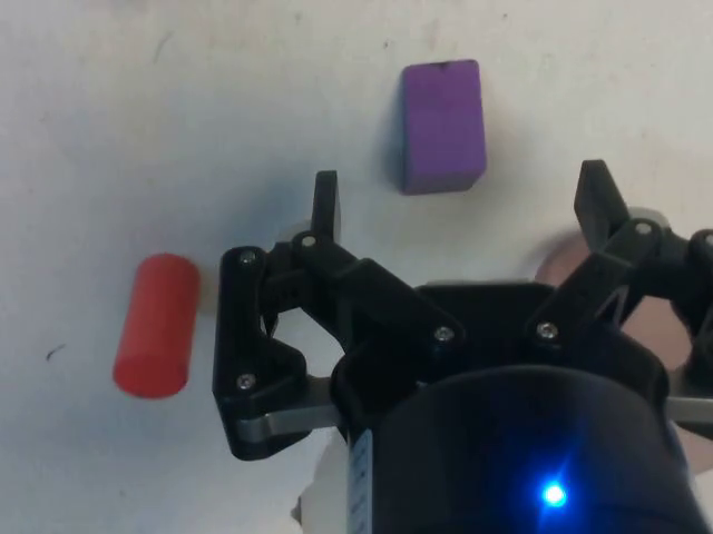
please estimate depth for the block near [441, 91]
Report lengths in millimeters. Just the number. 254
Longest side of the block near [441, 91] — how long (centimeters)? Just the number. 5.2
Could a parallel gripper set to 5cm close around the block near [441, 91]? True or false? true
